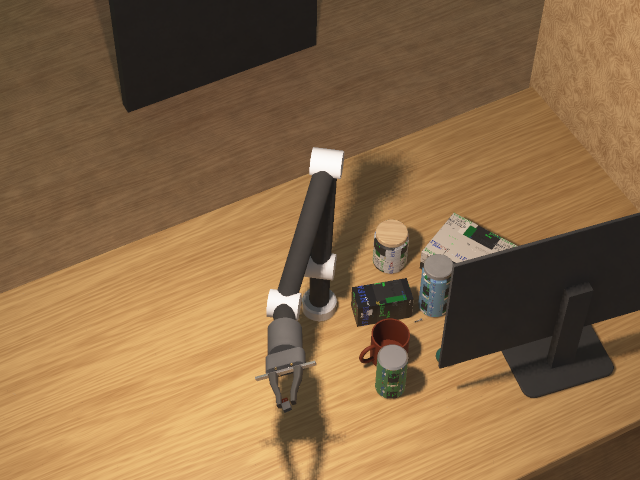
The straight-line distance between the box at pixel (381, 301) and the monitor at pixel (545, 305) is thirty-nine centimetres.
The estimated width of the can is six centimetres.
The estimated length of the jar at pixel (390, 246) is twelve centimetres.
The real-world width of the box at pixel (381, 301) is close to eight centimetres.
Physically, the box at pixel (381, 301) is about fourteen centimetres in length.
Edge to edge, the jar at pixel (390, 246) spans eight centimetres.
